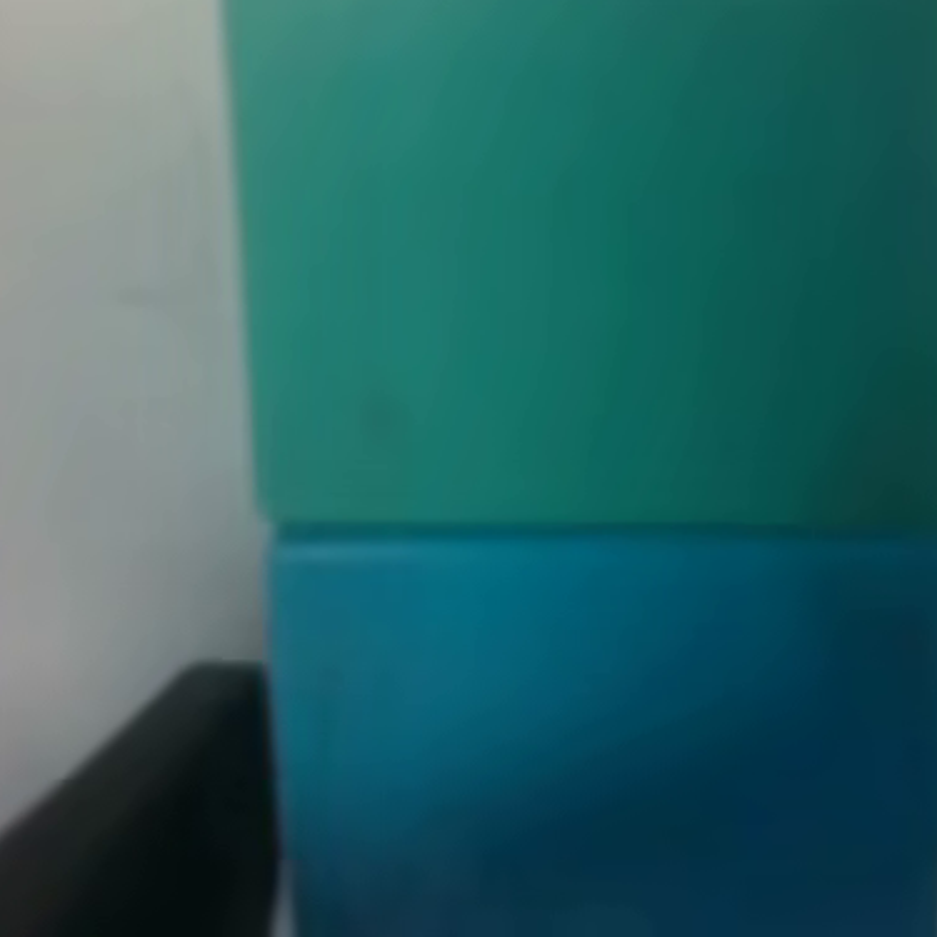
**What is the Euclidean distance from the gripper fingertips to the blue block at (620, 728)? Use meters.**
0.029 m.

